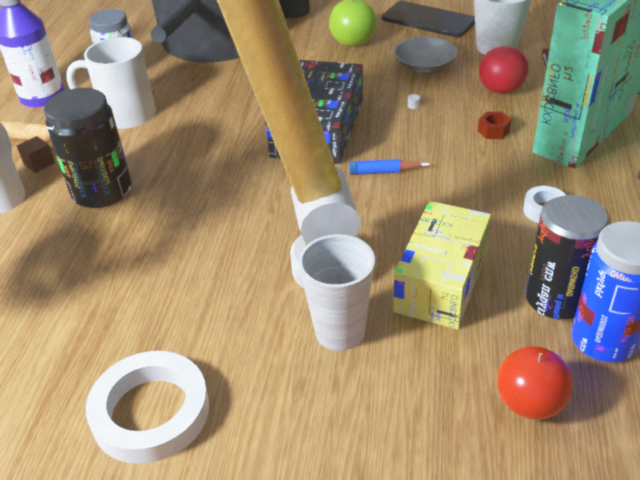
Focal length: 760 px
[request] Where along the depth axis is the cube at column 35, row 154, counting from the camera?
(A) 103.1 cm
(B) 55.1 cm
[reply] (A)
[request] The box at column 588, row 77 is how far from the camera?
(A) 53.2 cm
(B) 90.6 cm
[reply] (B)
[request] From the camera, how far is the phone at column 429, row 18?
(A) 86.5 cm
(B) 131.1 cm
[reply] (B)
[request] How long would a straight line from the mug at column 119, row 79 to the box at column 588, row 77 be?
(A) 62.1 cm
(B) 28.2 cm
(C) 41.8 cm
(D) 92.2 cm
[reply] (A)
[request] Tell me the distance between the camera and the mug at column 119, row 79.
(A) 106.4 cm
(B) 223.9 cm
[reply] (A)
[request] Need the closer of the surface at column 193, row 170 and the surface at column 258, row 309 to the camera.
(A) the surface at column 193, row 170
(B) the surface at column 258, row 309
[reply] (B)
